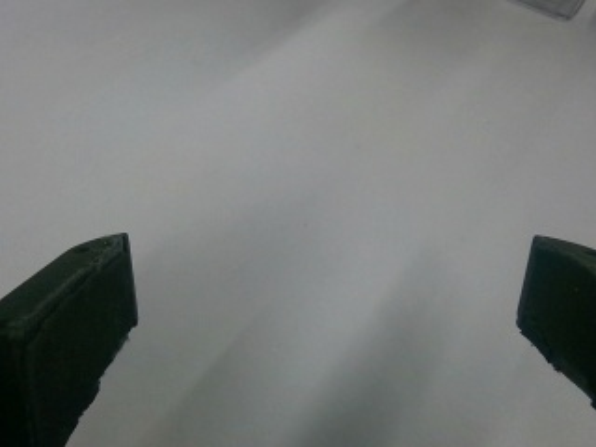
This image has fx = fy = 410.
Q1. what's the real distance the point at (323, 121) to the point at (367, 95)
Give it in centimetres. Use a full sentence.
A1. The estimated distance from the point at (367, 95) to the point at (323, 121) is 3.4cm.

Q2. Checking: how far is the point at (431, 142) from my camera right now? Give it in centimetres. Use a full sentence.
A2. Relative to the camera, the point at (431, 142) sits at a depth of 20.1cm.

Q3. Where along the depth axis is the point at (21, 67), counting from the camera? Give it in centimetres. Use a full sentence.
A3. The range from the camera to the point at (21, 67) is 20.4cm.

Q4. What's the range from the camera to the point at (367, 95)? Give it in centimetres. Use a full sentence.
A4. The point at (367, 95) has a depth from the camera of 21.7cm.

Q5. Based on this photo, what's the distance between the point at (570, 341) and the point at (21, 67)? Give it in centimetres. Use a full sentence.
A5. distance from the point at (570, 341) to the point at (21, 67) is roughly 25.4cm

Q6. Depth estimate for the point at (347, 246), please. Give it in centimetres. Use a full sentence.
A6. The distance from the camera to the point at (347, 246) is 16.1cm.

